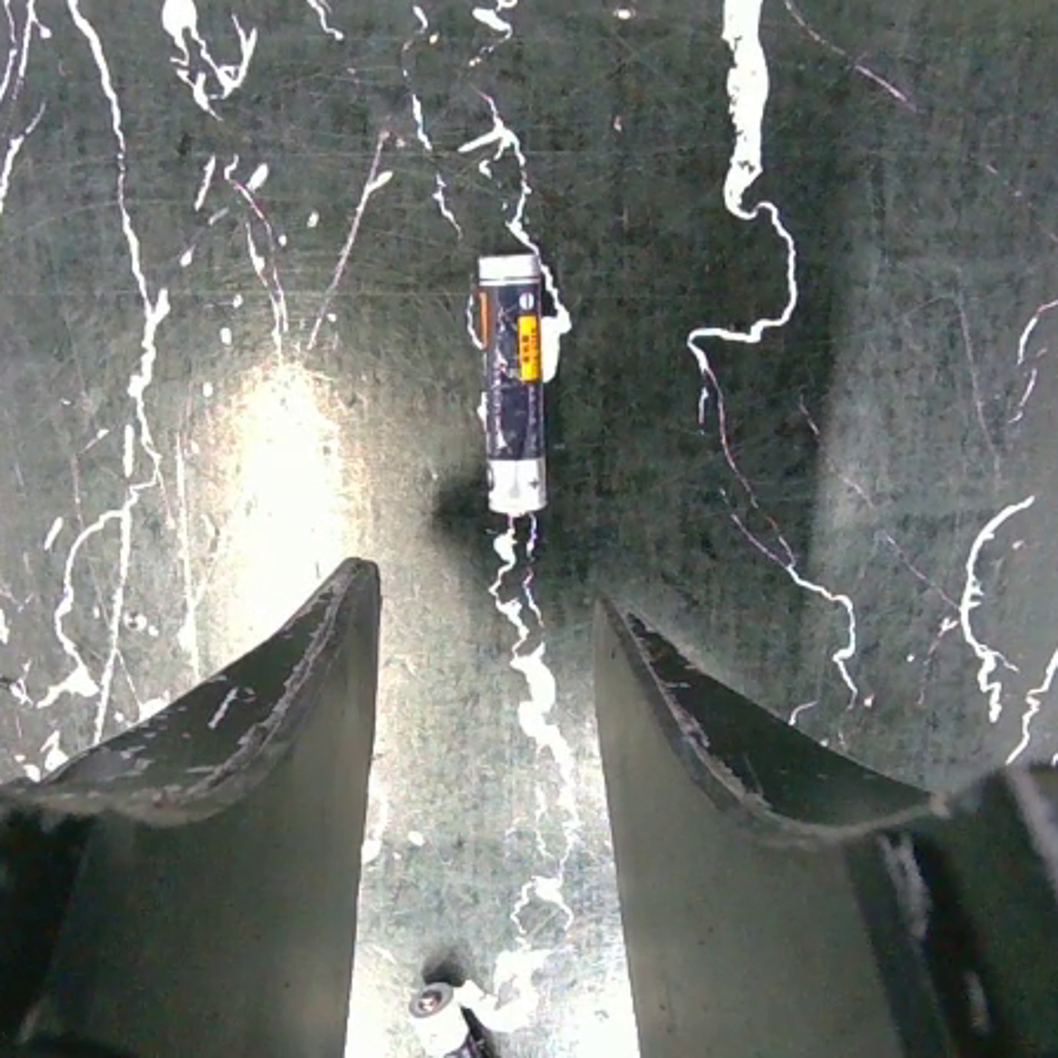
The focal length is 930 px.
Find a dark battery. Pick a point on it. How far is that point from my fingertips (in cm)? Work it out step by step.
Where the fingertips would meet: pixel (496, 622), depth ≈ 14.9 cm
Dark battery: pixel (516, 386), depth ≈ 15.4 cm
Forward = object depth - fingertip depth = 15.4 - 14.9 = 0.5 cm
Right of the fingertips ≈ 0.3 cm
Down from the fingertips ≈ -3.9 cm
Total distance = sqrt(forward^2 + right^2 + down^2) = sqrt(0.5^2 + 0.3^2 + (-3.9)^2) = 3.9 cm
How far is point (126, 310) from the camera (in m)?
0.166
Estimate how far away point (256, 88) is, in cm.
15.3
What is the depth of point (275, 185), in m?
0.157
